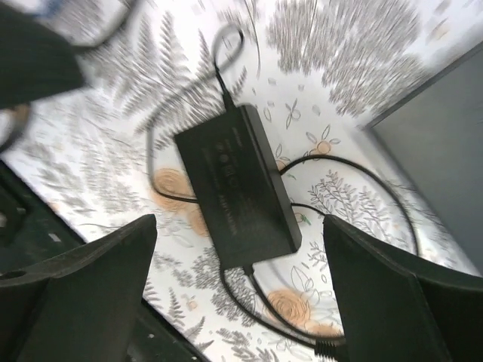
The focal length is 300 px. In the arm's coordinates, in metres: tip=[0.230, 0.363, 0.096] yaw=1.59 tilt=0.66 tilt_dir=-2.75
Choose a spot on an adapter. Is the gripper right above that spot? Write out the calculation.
Adapter: at (238, 188)
Spot straight below the gripper: (260, 194)
Offset right in the image ≈ -0.016 m
Offset up in the image ≈ 0.003 m
Image right, in the arm's axes = (cos(yaw), sin(yaw)) = (cos(1.59), sin(1.59)) = (-0.019, 1.000)
Image up, in the arm's axes = (-sin(yaw), cos(yaw)) = (-1.000, -0.019)
Move = offset right · image right + offset up · image up = -0.016 · (-0.019, 1.000) + 0.003 · (-1.000, -0.019) = (-0.003, -0.016) m
New position = tip + move = (0.230, 0.363) + (-0.003, -0.016) = (0.227, 0.347) m
Distance to move = √((-0.003)² + (-0.016)²) = 0.016 m
Lined up (within 0.02 m)? 0.016 < 0.02, so yes
